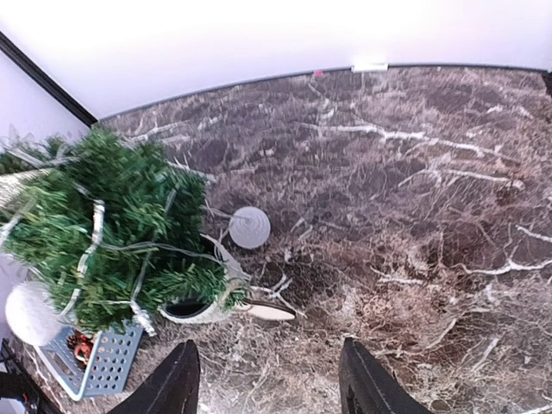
Tapping the blue basket at (104, 377) on its left edge sends it which way, away from the centre or toward the centre of the image? Toward the centre.
Sliding the camera sideways to centre the blue basket at (104, 377), which way should it move, right or left? Left.
